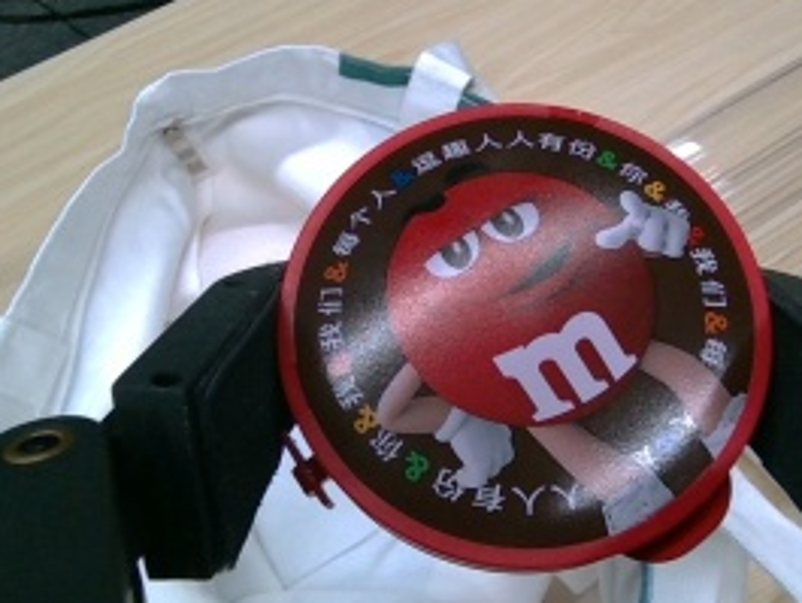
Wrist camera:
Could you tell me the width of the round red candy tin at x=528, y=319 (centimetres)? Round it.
7 centimetres or so.
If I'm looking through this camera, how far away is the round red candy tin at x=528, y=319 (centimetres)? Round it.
Somewhere near 9 centimetres.
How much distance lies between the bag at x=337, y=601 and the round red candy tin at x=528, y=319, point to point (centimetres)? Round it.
~22 centimetres
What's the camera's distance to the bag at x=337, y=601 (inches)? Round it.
The camera is 10 inches from the bag at x=337, y=601.
